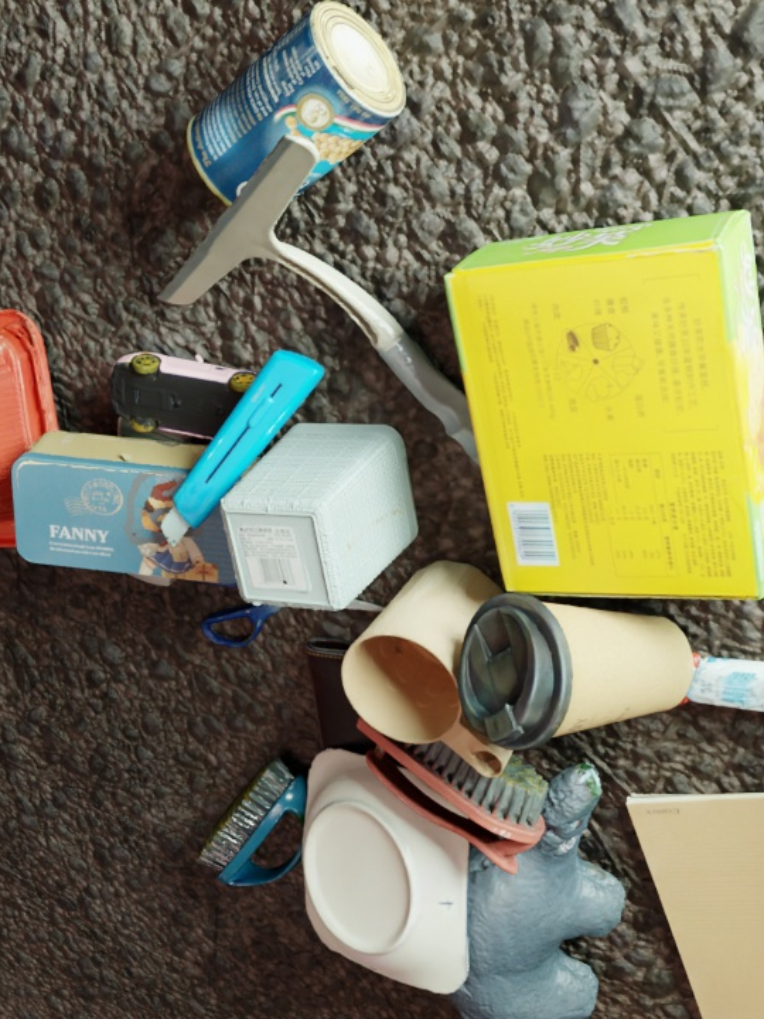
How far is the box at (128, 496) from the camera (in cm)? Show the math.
Edges: (12, 502), (222, 521)
Actual span across the view: about 15.0 cm
Span in pixels = sqrt((222 - 12)^2 + (521 - 502)^2) = 211 px
Focal length: about 1300 px
Distance = focal length * actual span / span in pixels = 1300 * 15.0 / 211 = 92.4 cm
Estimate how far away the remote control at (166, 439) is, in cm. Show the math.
Edges: (149, 422), (171, 583)
Actual span across the view: about 12.2 cm
Span in pixels = sqrt((171 - 149)^2 + (583 - 422)^2) = 162 px
Distance = focal length * actual span / span in pixels = 1300 * 12.2 / 162 = 97.9 cm
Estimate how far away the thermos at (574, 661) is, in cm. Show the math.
Edges: (458, 660), (685, 697)
Actual span across the view: about 14.0 cm
Span in pixels = sqrt((685 - 458)^2 + (697 - 660)^2) = 230 px
Distance = focal length * actual span / span in pixels = 1300 * 14.0 / 230 = 79.1 cm
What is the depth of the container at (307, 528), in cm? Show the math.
Edges: (221, 516), (417, 517)
Actual span across the view: about 12.8 cm
Span in pixels = sqrt((417 - 221)^2 + (517 - 516)^2) = 196 px
Distance = focal length * actual span / span in pixels = 1300 * 12.8 / 196 = 84.9 cm
